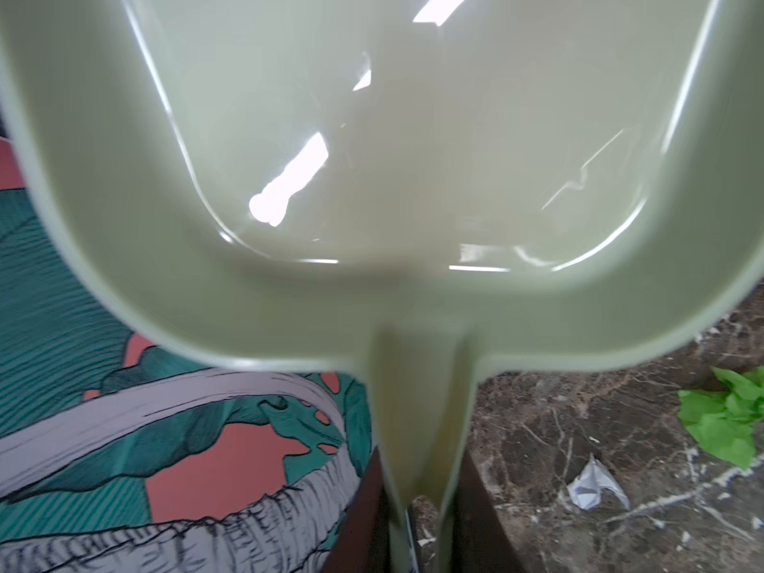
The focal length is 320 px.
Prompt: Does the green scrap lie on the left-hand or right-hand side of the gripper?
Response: Right

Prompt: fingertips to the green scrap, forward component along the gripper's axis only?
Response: 14.2 cm

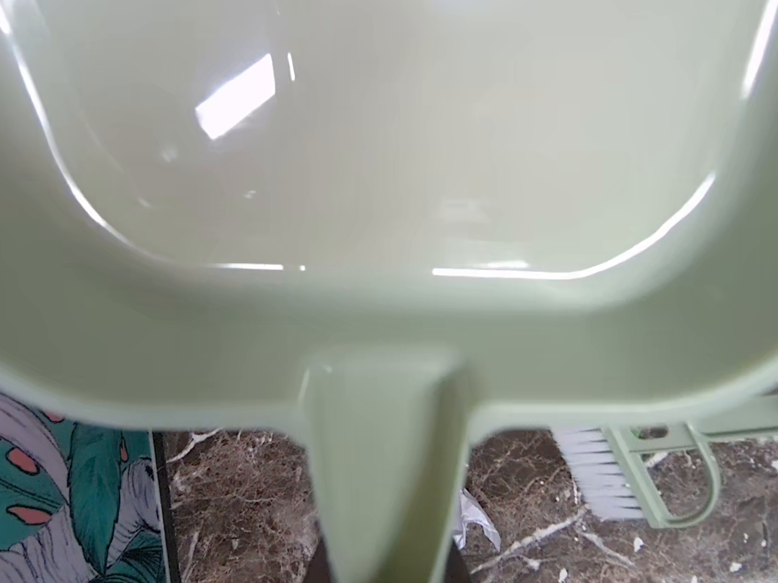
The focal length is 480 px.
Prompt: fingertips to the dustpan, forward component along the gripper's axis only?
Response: 0.9 cm

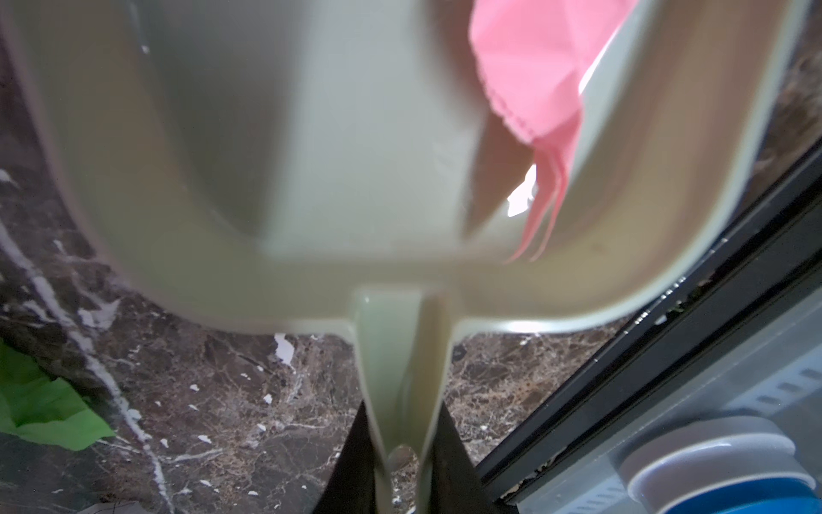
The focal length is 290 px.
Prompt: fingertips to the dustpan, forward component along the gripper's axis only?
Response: 1.5 cm

